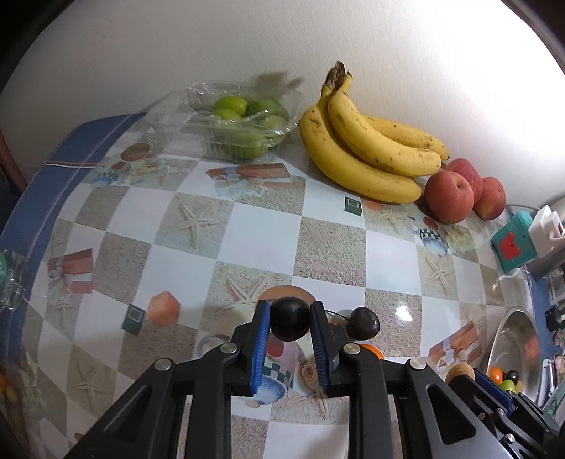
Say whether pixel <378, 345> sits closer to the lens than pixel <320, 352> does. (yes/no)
No
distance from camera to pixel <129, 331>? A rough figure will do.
14 centimeters
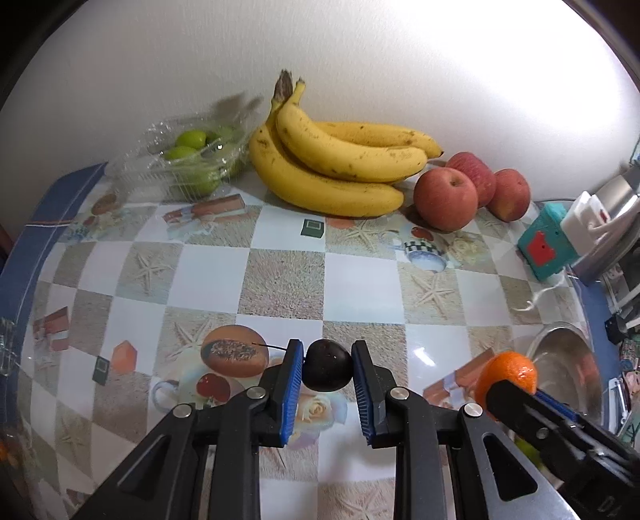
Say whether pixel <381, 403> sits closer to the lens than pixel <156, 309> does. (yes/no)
Yes
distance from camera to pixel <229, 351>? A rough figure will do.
17 centimeters
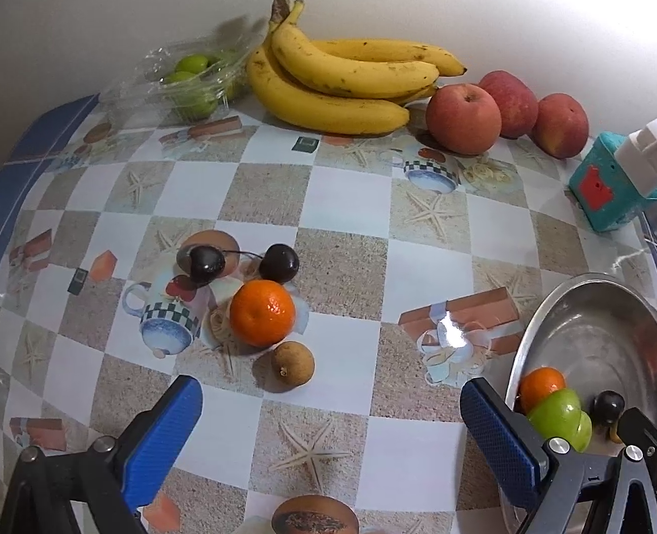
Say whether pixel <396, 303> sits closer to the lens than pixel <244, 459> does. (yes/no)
No
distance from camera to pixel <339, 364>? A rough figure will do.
19 centimeters
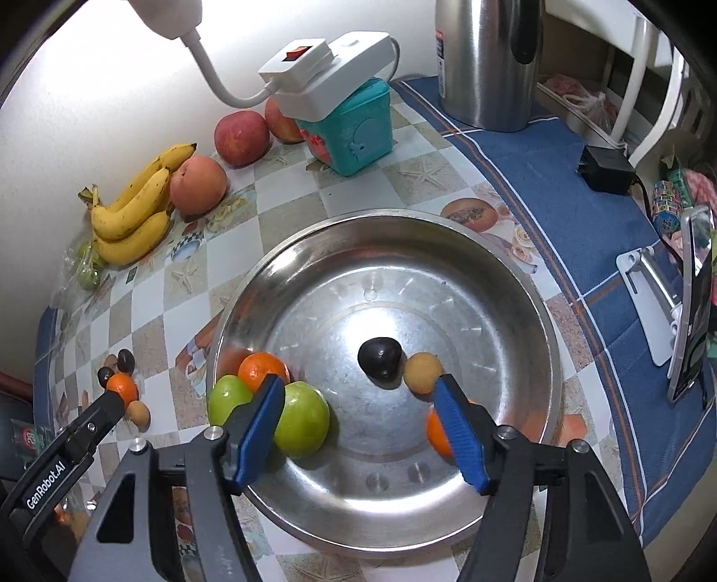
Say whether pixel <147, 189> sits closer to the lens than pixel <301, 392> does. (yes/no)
No
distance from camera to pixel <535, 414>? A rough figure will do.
13 centimeters
